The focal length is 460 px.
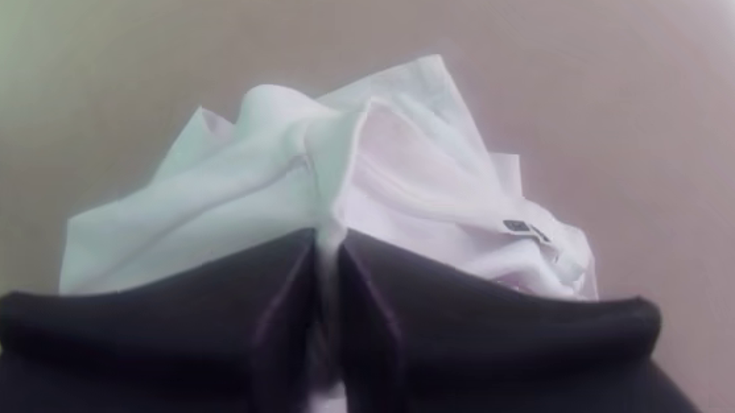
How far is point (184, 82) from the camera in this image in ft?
0.769

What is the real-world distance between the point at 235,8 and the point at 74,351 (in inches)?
9.58

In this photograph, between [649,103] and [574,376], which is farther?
[649,103]

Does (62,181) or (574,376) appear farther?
(62,181)

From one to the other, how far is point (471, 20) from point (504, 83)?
0.041m

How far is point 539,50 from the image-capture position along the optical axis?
22.9 centimetres

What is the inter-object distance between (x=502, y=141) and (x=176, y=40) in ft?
0.636

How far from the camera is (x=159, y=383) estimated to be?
0.130 ft

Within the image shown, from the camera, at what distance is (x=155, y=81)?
0.235 meters

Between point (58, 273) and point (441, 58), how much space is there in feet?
0.846

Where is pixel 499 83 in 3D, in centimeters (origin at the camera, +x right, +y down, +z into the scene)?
(7.1, -6.3, 22.8)

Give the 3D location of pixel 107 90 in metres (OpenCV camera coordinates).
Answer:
(-0.158, -0.065, 0.236)

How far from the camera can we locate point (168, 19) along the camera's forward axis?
23.9 centimetres

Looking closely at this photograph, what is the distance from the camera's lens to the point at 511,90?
8.95 inches

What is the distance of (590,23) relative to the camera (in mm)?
229

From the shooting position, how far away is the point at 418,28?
0.762 ft

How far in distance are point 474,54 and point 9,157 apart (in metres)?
0.304

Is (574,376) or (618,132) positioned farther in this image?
(618,132)

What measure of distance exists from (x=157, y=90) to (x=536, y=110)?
0.212 meters

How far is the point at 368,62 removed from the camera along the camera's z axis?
23.1 cm

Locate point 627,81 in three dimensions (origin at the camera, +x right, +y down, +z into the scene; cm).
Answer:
(15.3, -6.5, 22.5)
